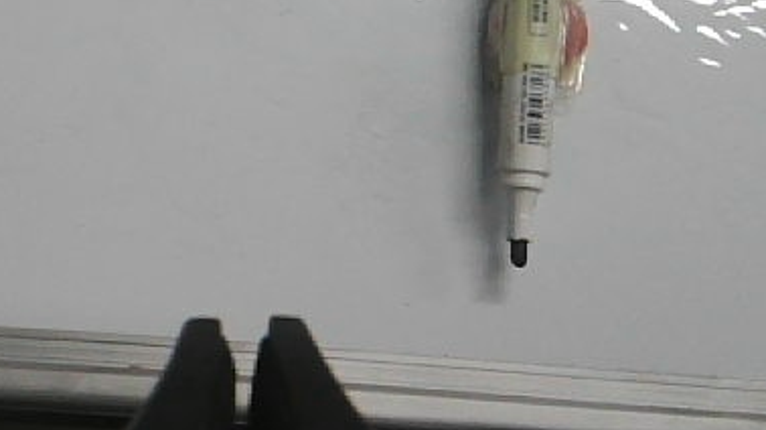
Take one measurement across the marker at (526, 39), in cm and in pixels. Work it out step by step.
Physical size ≈ 1.7 cm
Edges: (502, 39), (562, 41)
Apparent size = sqrt((562 - 502)^2 + (41 - 39)^2) = 60 px
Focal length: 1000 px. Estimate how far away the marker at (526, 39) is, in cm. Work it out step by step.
Distance from the camera = focal length * physical size / apparent size = 1000 * 1.7 / 60 = 28.3 cm
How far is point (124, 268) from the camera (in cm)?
29.3
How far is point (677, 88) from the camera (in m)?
0.313
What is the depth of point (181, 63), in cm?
31.1
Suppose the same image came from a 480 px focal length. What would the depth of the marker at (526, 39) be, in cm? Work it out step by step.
Distance from the camera = focal length * physical size / apparent size = 480 * 1.7 / 60 = 13.6 cm
